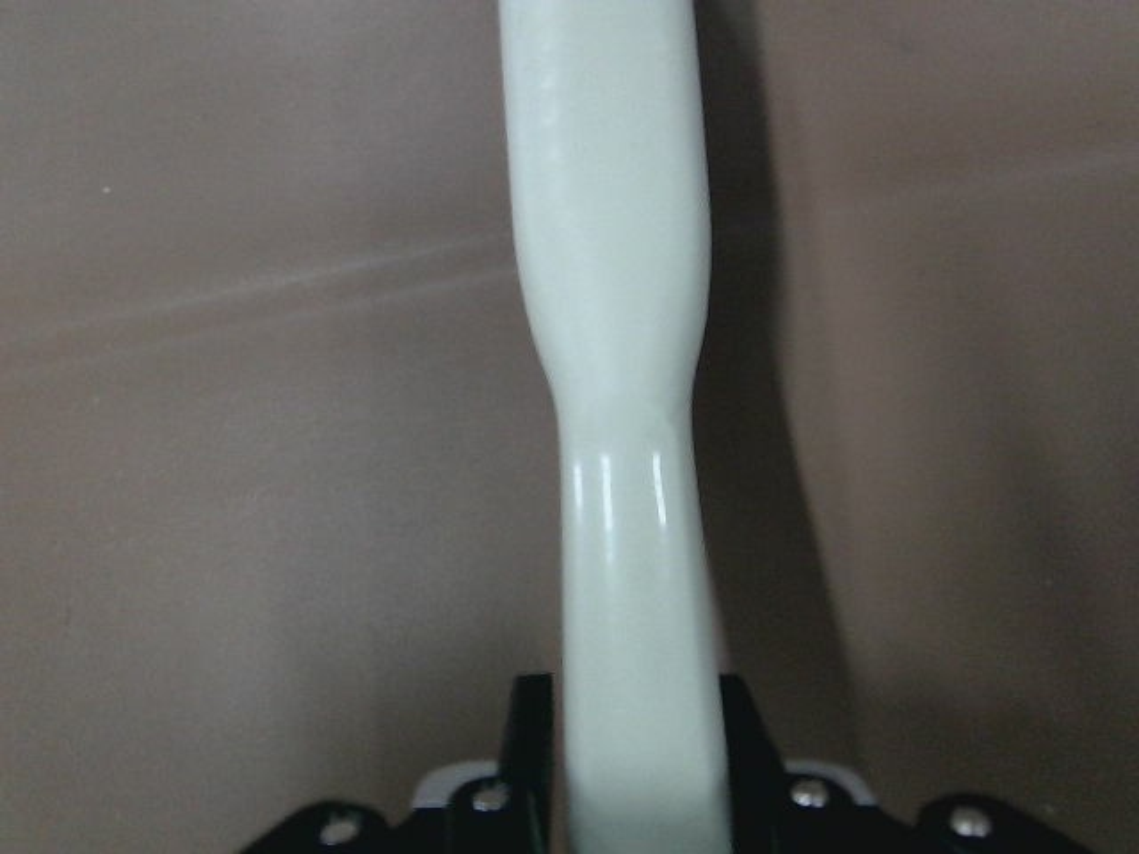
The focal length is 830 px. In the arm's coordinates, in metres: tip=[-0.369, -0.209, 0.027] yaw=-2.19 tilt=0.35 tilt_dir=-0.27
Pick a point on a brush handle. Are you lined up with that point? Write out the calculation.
Brush handle: pixel (602, 80)
Spot straight below the gripper: (638, 726)
Offset right in the image ≈ -0.001 m
Offset up in the image ≈ 0.122 m
Image right, in the arm's axes = (cos(yaw), sin(yaw)) = (cos(-2.19), sin(-2.19)) = (-0.580, -0.814)
Image up, in the arm's axes = (-sin(yaw), cos(yaw)) = (0.814, -0.580)
Move = offset right × image right + offset up × image up = -0.001 × (-0.580, -0.814) + 0.122 × (0.814, -0.580) = (0.100, -0.070) m
Goal = tip + move = (-0.369, -0.209) + (0.100, -0.070) = (-0.269, -0.279) m
Distance to move = √(0.100² + (-0.070)²) = 0.122 m
Lined up (within 0.02 m)? 0.122 ≥ 0.02, so no
